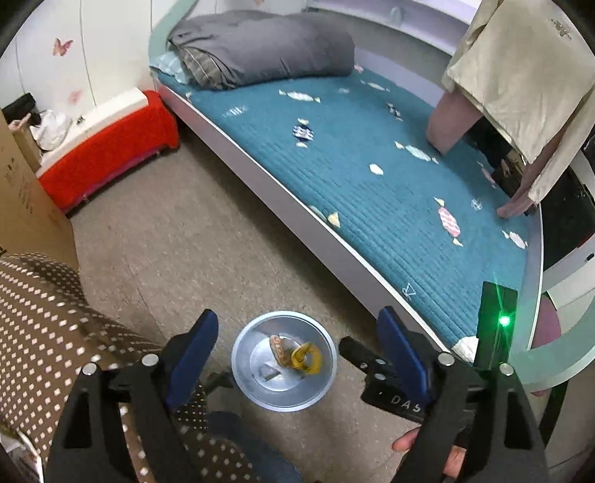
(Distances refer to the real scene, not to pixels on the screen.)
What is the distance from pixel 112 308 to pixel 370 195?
0.98 metres

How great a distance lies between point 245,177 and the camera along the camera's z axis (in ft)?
2.33

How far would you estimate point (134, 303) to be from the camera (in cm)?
71.4

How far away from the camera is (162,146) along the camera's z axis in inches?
40.91

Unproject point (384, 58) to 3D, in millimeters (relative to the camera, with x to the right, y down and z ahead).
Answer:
(556, -1180, 1090)

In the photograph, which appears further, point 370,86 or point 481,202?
point 370,86

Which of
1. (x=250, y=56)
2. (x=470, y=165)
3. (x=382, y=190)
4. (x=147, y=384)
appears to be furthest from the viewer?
(x=470, y=165)

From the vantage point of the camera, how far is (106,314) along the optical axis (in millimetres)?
661

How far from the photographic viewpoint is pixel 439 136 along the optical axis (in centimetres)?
68.1

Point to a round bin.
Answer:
[241, 369]

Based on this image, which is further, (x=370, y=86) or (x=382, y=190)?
(x=370, y=86)

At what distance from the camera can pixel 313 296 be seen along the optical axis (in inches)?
33.28

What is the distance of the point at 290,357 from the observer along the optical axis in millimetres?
654

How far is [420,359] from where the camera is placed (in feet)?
0.24

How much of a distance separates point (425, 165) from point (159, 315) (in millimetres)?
1070

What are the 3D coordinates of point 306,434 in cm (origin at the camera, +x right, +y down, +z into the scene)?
(3.2, 63.9, 58.5)

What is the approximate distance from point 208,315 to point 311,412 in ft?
2.46

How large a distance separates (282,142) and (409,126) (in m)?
0.59

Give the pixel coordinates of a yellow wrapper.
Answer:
(306,360)
